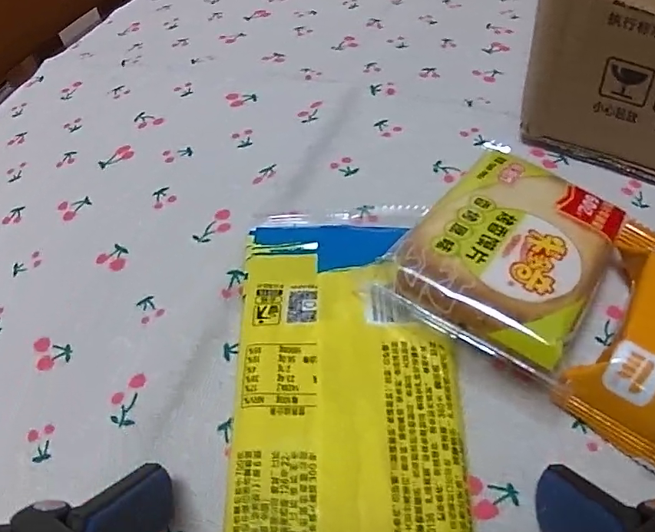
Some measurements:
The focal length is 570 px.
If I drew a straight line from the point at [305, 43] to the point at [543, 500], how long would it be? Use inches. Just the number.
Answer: 10.6
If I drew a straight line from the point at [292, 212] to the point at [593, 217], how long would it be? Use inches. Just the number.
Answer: 4.3
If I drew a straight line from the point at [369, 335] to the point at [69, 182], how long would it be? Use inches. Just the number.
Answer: 6.3
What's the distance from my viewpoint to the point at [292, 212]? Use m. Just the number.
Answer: 0.218
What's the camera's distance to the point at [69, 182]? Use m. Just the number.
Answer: 0.242
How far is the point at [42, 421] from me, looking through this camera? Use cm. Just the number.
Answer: 16.4
